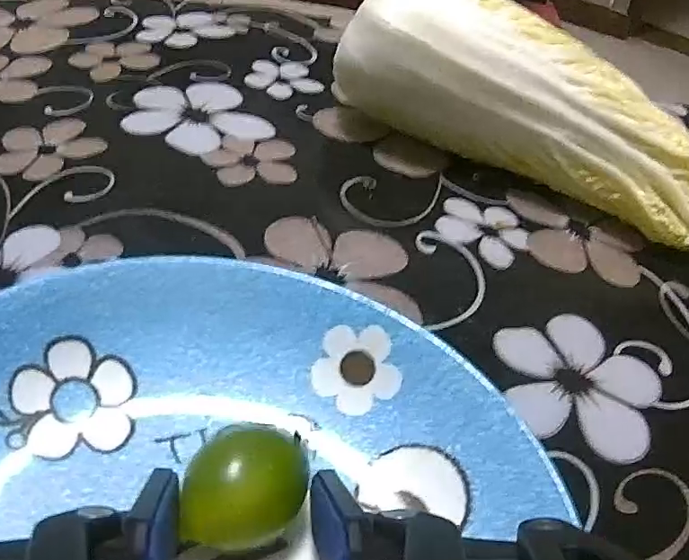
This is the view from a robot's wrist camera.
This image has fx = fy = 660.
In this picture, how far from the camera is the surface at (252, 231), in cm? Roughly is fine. Approximately 27 cm
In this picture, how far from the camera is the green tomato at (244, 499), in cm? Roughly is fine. Approximately 13 cm
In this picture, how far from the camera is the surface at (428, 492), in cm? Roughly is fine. Approximately 18 cm
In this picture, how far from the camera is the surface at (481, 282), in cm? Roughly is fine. Approximately 27 cm
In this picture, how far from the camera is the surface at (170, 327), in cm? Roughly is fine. Approximately 20 cm
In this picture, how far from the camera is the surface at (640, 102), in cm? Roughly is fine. Approximately 29 cm
